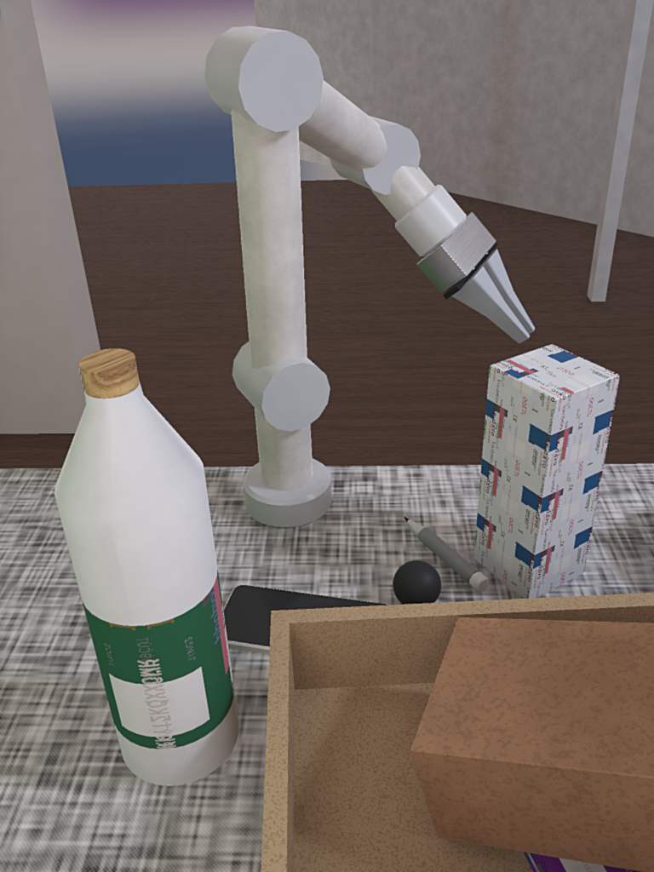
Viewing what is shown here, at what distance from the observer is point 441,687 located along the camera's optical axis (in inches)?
20.26

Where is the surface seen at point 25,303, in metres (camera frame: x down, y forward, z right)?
(-0.349, 2.069, -0.793)

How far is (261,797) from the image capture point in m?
0.54

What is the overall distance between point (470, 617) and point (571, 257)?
10.397 feet

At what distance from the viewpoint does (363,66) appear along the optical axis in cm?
459.4

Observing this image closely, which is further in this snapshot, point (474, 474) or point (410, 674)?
point (474, 474)

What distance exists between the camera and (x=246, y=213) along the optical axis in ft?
2.16

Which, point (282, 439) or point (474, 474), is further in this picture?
point (474, 474)

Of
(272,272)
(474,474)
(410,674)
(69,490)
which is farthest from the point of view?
(474,474)

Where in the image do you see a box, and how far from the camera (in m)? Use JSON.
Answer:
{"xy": [542, 467], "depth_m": 0.628}

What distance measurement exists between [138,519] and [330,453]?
1.71 meters

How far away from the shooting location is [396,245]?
12.024 ft

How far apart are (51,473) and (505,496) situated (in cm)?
52.2

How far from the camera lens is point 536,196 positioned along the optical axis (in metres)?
4.04

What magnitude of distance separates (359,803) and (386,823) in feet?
0.07

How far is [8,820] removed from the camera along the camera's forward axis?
0.54m

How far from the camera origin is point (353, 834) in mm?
516

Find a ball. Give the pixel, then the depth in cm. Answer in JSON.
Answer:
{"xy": [416, 583], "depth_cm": 67.1}

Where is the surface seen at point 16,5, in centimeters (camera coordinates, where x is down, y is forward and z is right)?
(-98.2, 179.2, -70.8)
